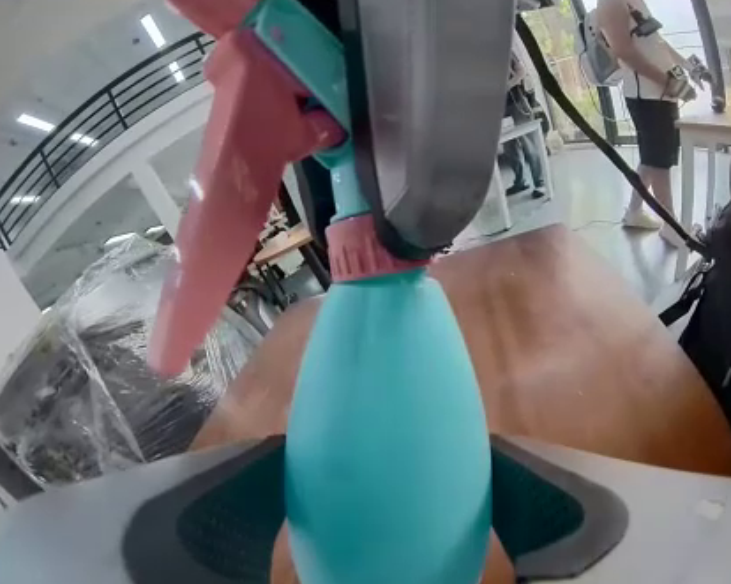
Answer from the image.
Input: Where in the image do you see a teal spray bottle, and how far from the camera (in centimetres)? If it isn't there, say 'missing'.
Output: (387, 466), 5 centimeters
